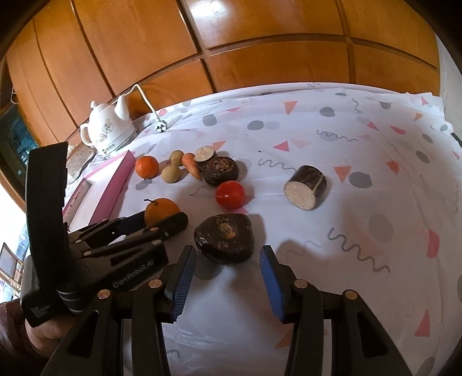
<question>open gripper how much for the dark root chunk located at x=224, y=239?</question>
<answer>Approx. 4.6 centimetres.</answer>
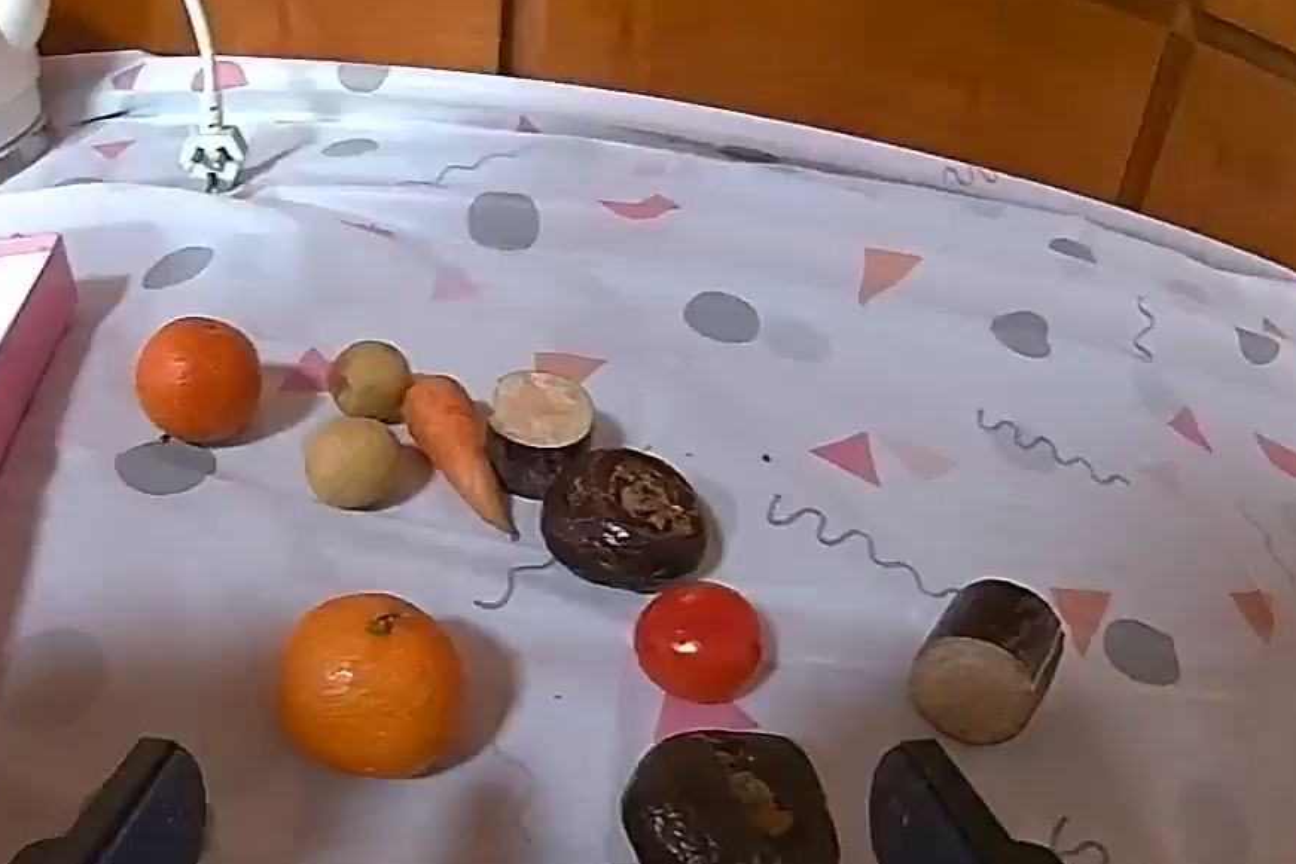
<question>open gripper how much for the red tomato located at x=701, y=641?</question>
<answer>Approx. 3.2 centimetres.</answer>
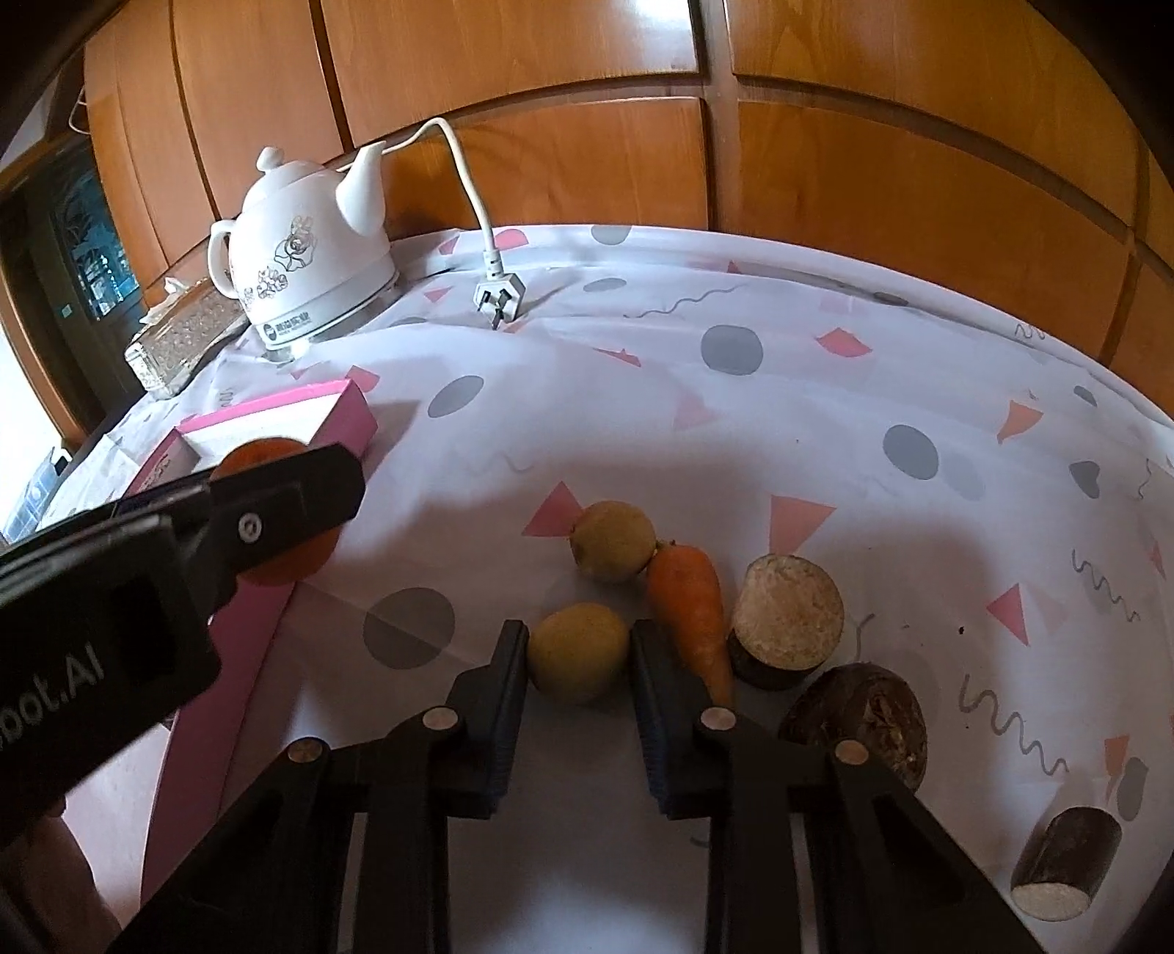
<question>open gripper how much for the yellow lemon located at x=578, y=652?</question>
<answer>Approx. 2.4 centimetres.</answer>
